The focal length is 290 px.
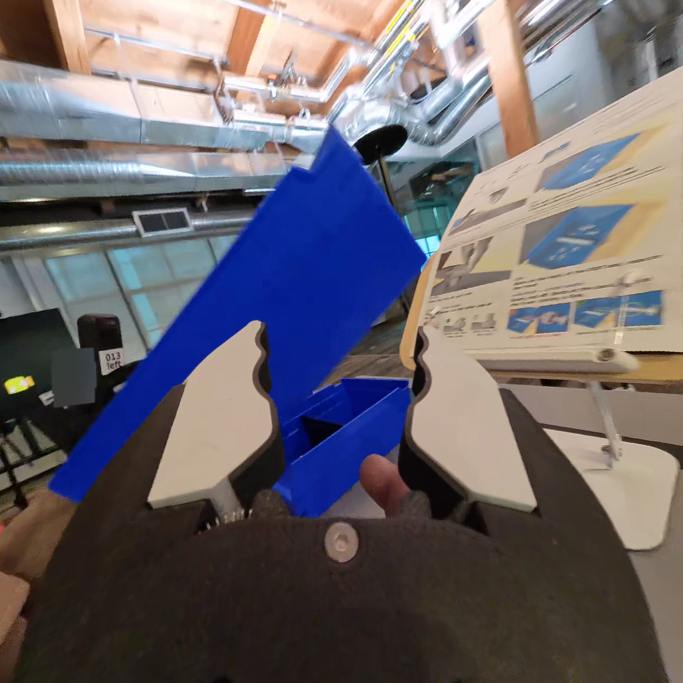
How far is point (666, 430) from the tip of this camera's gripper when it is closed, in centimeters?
49.4

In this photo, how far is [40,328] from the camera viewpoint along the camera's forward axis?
9.733 ft

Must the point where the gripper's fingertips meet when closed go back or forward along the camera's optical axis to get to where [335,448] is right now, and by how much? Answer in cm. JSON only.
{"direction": "forward", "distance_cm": 28.7}

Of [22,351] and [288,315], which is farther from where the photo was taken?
[22,351]

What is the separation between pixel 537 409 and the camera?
506 millimetres

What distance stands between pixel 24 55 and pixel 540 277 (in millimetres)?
3728

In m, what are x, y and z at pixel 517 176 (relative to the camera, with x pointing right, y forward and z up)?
(0.289, 0.471, 0.271)

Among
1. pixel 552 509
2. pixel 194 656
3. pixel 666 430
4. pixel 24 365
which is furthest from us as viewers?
pixel 24 365

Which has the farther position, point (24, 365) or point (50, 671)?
point (24, 365)

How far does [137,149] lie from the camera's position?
290.9 cm

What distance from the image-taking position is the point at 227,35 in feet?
8.209

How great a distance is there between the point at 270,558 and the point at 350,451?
429 mm

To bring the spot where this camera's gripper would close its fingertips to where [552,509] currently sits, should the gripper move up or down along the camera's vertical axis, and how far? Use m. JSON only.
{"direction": "down", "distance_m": 0.042}

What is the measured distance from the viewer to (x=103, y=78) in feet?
6.882

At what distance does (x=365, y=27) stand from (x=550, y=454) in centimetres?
414.7

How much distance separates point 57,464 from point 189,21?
4.984 meters

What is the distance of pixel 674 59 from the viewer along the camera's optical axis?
2602mm

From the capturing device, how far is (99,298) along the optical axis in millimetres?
4270

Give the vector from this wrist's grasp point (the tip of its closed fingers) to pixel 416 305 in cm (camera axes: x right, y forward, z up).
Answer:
(12.7, 34.4, 5.3)

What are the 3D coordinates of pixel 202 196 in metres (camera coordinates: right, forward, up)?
(-2.100, 4.342, 2.197)

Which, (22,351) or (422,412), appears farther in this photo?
(22,351)

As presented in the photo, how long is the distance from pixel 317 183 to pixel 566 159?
43.9 centimetres

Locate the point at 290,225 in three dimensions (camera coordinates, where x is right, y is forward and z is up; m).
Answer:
(-0.030, 0.169, 0.068)

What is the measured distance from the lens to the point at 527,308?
0.333 m

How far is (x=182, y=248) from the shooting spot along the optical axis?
491.6cm

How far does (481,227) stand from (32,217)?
5.245 meters

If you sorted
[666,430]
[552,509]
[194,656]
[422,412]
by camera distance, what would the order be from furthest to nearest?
[666,430], [422,412], [552,509], [194,656]
